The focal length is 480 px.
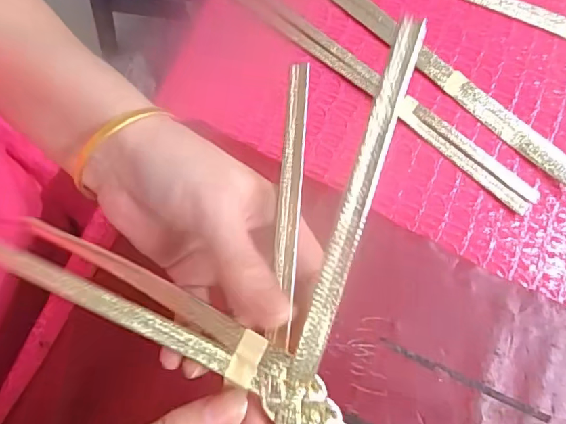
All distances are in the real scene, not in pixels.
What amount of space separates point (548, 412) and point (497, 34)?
25.4 centimetres

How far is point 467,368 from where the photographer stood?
11.30 inches

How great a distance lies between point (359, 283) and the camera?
0.964ft

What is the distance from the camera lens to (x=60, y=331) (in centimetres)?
29.8

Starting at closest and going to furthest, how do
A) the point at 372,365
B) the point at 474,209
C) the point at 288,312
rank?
the point at 288,312 < the point at 372,365 < the point at 474,209

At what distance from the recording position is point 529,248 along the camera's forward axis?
1.057ft

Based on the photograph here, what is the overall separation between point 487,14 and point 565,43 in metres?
0.061

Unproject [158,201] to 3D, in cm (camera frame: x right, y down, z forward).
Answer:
(-5.0, -0.5, 19.1)

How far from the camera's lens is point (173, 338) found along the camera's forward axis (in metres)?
0.185

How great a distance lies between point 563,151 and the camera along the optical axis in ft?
1.098

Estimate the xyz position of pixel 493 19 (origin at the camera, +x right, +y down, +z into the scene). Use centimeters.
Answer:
(16.2, -14.9, 35.4)

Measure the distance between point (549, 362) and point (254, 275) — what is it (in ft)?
0.692

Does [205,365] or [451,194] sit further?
[451,194]

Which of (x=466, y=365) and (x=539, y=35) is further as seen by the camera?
(x=539, y=35)

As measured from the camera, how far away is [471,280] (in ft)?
0.975

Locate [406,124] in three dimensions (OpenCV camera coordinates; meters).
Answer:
(0.087, -0.063, 0.333)

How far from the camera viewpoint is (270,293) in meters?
0.170

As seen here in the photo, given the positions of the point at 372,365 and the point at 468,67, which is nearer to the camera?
the point at 372,365

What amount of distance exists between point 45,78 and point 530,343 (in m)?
0.301

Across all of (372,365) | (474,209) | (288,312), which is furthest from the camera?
(474,209)

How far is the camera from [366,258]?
0.296m

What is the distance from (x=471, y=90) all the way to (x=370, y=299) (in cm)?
17.0

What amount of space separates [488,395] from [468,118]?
17.7 centimetres
